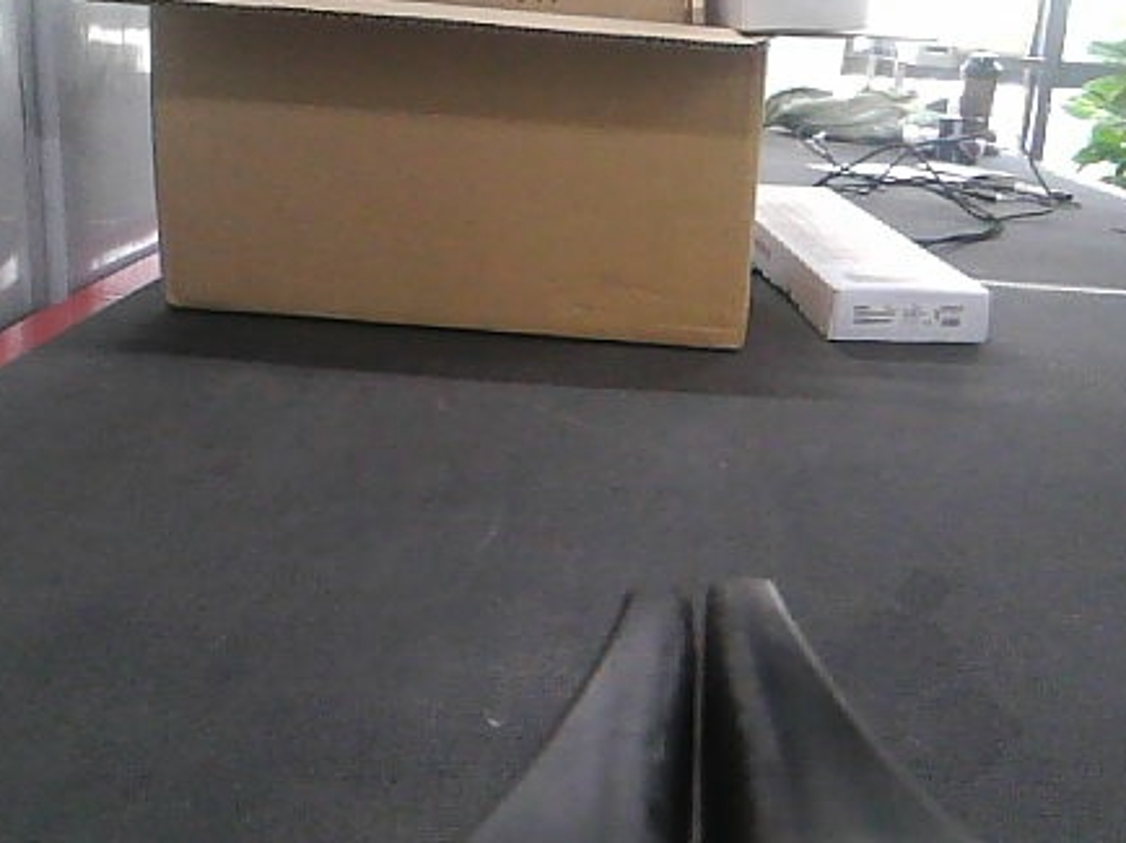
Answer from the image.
(1) Roughly how long would you say the big box is? Give it in millimeters. Number only.
Solution: 436
(2) Please report the distance between the lens and the big box. Give it in millimeters. Number only.
Solution: 948
